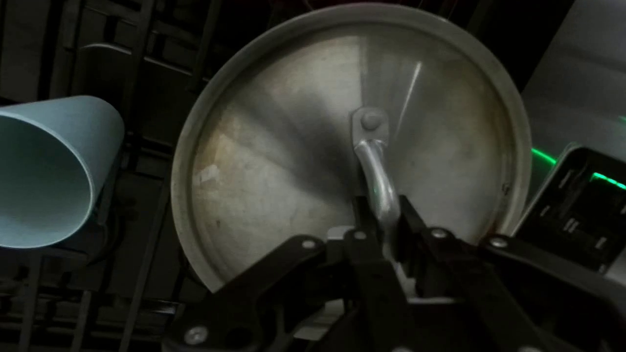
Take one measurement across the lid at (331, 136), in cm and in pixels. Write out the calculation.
Real size ≈ 18.3 cm
Endpoints: (173, 166), (521, 102)
Size in the image = sqrt((521 - 173)^2 + (166 - 102)^2) = 354 px
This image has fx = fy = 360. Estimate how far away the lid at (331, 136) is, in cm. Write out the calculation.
Distance = focal length * real size / size in the image = 360 * 18.3 / 354 = 18.6 cm
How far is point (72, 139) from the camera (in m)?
0.217
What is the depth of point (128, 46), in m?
0.333
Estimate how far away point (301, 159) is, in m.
0.194
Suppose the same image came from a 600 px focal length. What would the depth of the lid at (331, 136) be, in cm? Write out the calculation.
Distance = focal length * real size / size in the image = 600 * 18.3 / 354 = 31.0 cm
